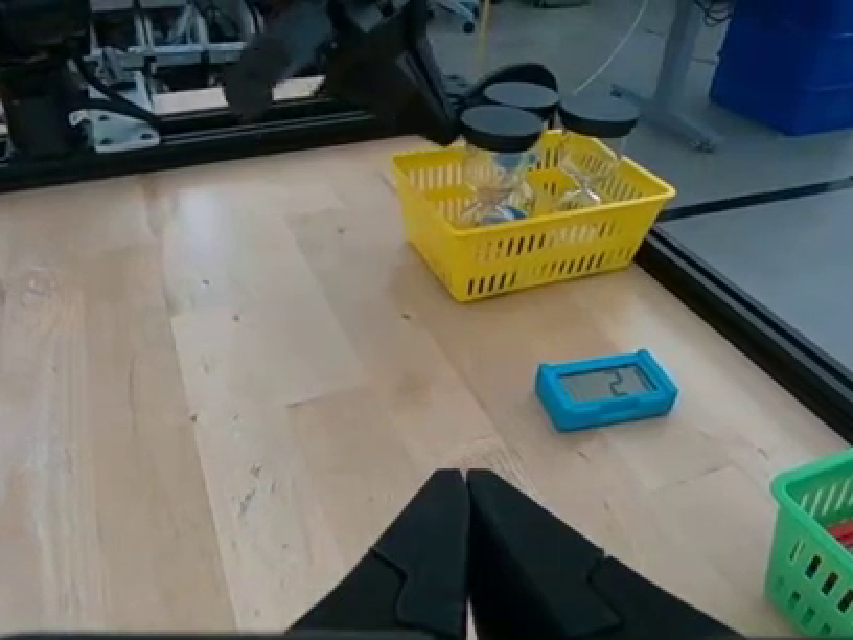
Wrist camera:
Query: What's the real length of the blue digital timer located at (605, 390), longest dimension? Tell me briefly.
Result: Roughly 2.6 inches at its longest.
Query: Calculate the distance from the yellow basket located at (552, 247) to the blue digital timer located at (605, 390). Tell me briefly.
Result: Straight line: 4.3 inches.
